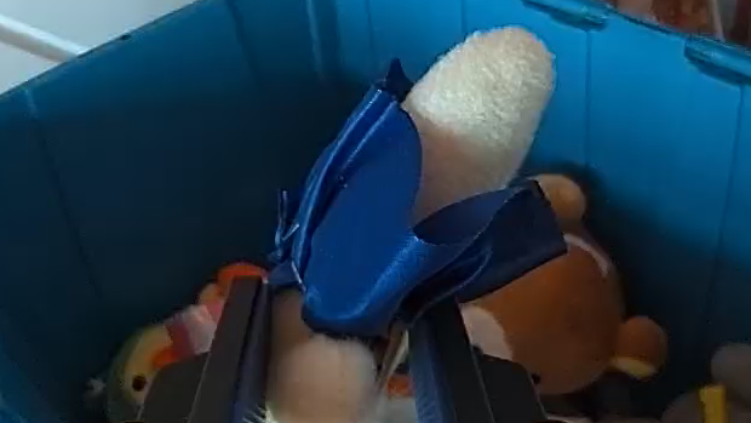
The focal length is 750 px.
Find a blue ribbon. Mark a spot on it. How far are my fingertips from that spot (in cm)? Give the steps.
Where the fingertips would meet: at (344, 300), depth ~ 13.1 cm
Blue ribbon: at (354, 247), depth ~ 9.5 cm
Forward = object depth - fingertip depth = 9.5 - 13.1 = -3.6 cm
Right of the fingertips ~ 0.1 cm
Down from the fingertips ~ -1.7 cm
Distance = sqrt(forward**2 + right**2 + down**2) = sqrt((-3.6)**2 + 0.1**2 + (-1.7)**2) = 4.0 cm
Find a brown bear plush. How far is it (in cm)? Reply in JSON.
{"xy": [562, 318], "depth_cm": 42.9}
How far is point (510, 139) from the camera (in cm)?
10.8
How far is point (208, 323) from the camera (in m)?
0.460
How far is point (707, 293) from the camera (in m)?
0.420
